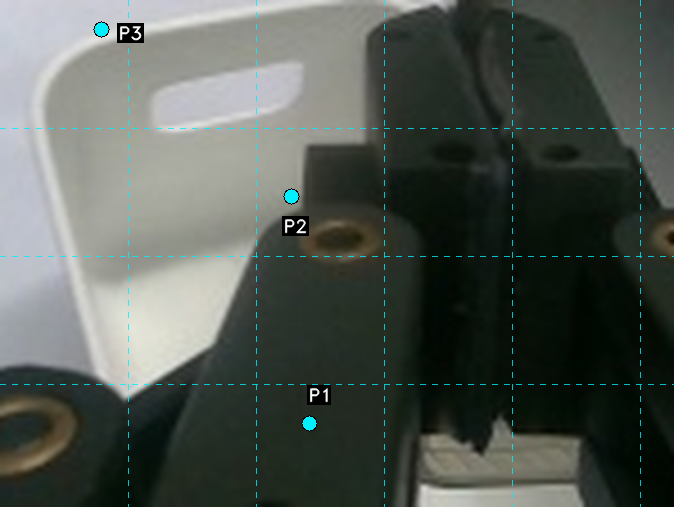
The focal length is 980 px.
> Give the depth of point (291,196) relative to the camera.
Around 29.7 centimetres.
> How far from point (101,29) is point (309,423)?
Around 29.3 centimetres.
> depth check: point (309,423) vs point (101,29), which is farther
Point (101,29).
